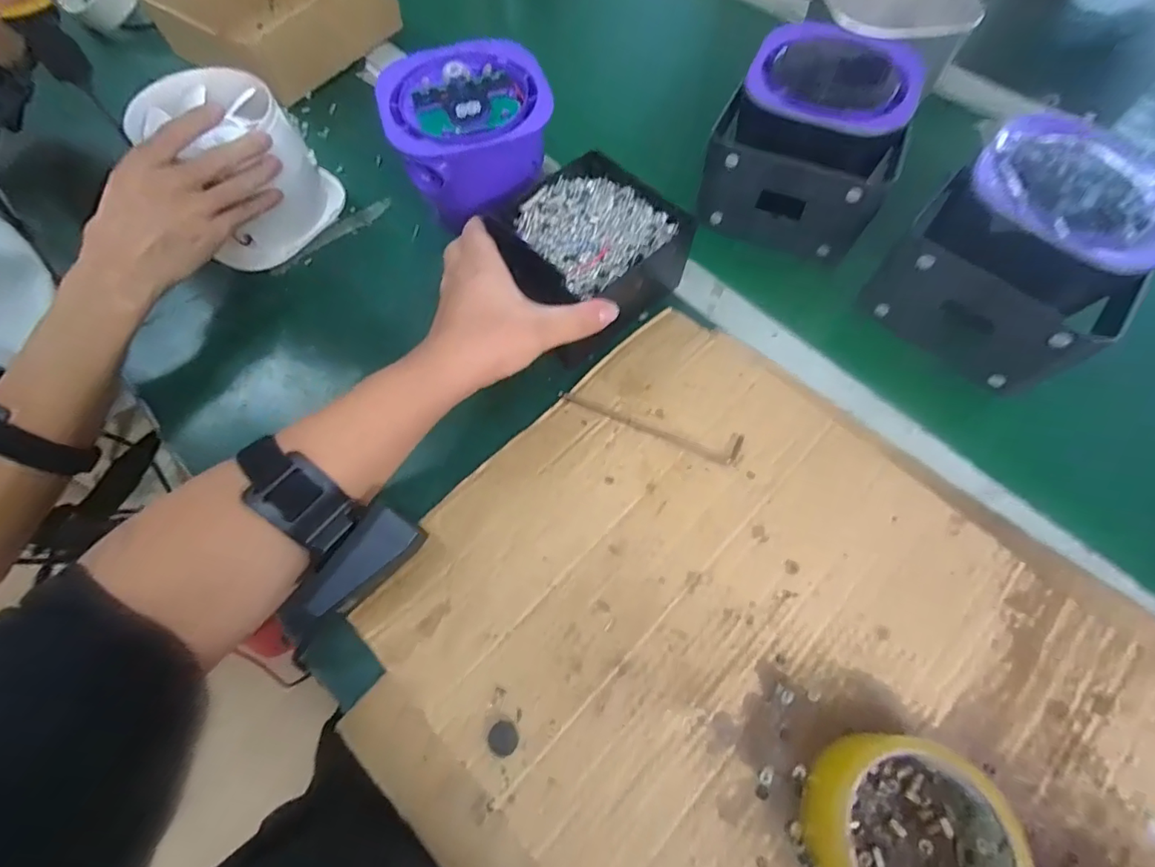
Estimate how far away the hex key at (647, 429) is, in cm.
39.1
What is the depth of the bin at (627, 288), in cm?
42.8
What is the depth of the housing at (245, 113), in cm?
45.4
